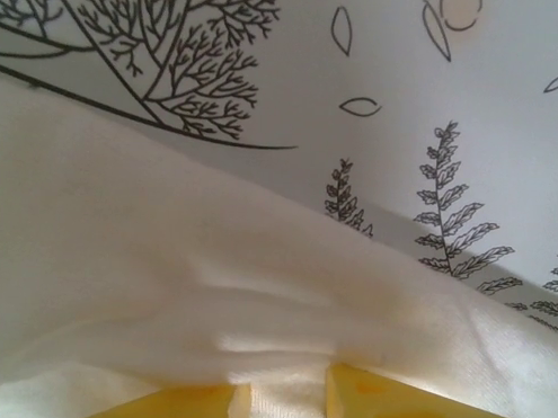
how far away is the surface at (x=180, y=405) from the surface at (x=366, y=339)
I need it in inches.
1.5
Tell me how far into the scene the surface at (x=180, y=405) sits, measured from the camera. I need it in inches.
2.8
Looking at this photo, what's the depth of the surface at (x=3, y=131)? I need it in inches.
2.5
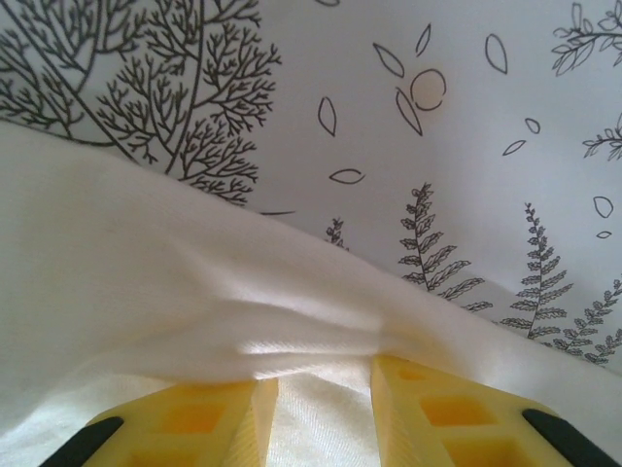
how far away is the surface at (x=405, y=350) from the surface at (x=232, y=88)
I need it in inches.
2.7
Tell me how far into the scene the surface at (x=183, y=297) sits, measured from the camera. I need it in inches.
2.9
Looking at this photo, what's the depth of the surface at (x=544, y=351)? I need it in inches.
4.5
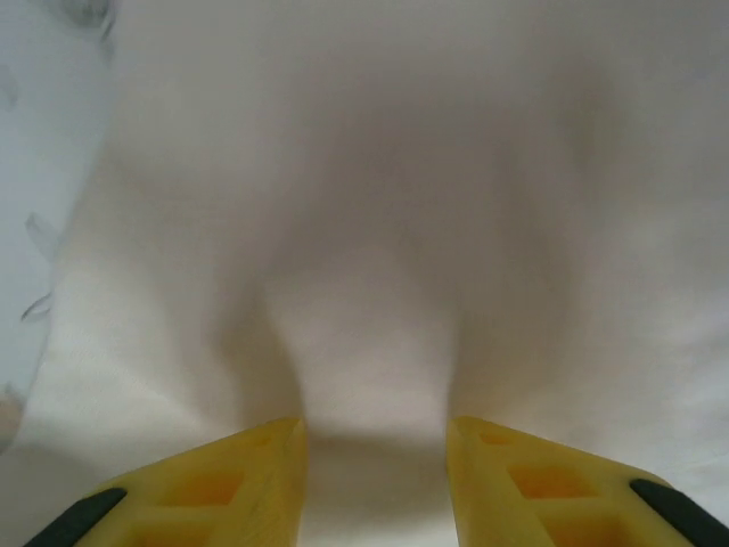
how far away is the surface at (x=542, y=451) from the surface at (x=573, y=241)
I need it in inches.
1.5
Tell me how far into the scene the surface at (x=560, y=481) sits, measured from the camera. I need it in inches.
2.8
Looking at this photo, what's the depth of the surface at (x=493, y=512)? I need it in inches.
2.4
